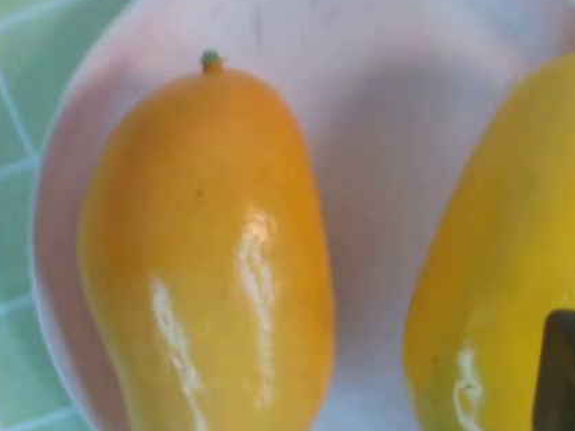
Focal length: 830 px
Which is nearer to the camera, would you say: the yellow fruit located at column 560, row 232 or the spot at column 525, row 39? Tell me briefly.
The yellow fruit located at column 560, row 232 is closest.

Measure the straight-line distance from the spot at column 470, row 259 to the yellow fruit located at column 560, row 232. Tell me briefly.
approx 0.02 metres

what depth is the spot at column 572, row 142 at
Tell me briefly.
0.19 metres.

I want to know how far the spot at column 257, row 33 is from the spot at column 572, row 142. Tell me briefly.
0.10 metres

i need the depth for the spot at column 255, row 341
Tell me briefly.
0.20 metres.

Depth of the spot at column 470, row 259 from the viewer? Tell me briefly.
0.20 metres.

